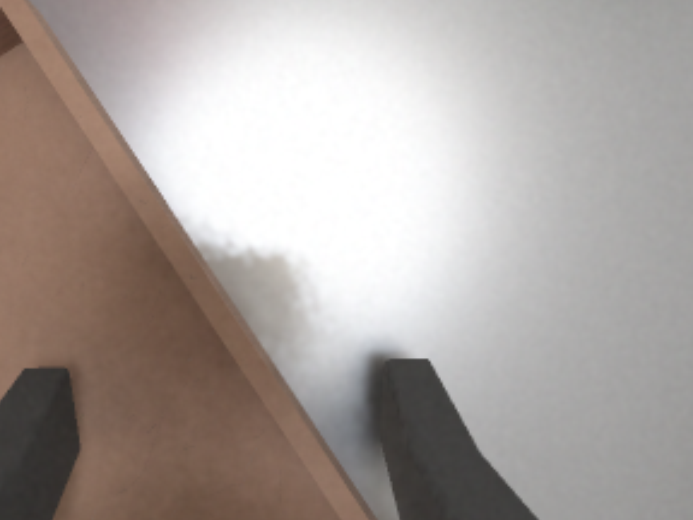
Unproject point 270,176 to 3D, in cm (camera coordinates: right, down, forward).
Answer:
(-1.7, -1.9, 14.6)

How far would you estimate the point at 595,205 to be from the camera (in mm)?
157

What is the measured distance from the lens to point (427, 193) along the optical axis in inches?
5.96

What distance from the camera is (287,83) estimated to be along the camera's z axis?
14.6 cm

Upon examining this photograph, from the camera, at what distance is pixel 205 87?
0.144 m

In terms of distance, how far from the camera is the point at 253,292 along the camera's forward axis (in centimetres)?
14.6

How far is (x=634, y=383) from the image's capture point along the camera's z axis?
0.159 metres

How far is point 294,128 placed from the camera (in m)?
0.147

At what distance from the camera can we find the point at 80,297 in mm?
138

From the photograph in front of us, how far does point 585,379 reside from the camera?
15.7 centimetres
